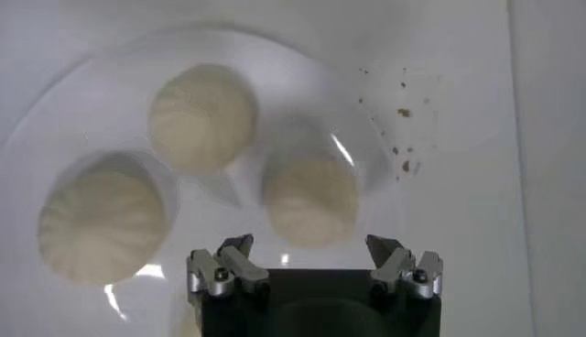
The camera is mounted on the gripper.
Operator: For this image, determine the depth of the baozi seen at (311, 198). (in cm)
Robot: 27.6 cm or so.
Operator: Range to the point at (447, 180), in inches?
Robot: 12.4 in.
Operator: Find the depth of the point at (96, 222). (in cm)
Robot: Around 22.6 cm.
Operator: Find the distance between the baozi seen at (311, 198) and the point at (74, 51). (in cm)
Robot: Looks like 23.2 cm.
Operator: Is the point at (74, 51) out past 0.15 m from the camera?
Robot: yes
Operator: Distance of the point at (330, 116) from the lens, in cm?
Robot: Roughly 27.4 cm from the viewpoint.
